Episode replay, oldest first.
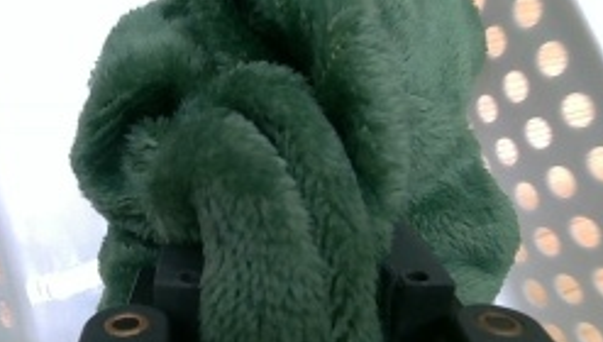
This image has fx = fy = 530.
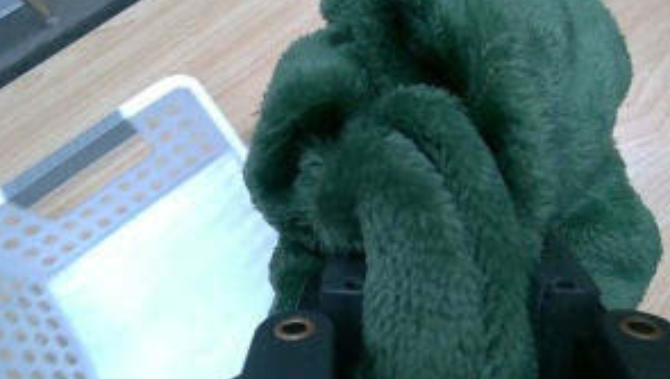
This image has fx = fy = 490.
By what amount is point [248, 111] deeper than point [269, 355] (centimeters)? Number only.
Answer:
31.9
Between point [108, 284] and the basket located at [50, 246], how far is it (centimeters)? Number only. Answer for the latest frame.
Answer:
4.2
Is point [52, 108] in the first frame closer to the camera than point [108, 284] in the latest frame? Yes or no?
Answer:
Yes
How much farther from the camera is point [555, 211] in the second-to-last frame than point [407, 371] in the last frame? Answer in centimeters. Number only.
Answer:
9.3
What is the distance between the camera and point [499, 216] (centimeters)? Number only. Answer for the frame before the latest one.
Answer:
10.6
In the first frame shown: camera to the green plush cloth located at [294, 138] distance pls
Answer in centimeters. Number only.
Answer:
7.0
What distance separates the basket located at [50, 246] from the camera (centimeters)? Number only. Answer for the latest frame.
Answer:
33.6
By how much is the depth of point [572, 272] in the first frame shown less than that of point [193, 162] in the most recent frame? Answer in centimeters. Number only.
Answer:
20.1
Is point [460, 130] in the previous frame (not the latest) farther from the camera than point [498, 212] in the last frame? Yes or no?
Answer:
Yes
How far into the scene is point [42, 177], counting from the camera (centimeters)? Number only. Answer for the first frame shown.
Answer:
17.0
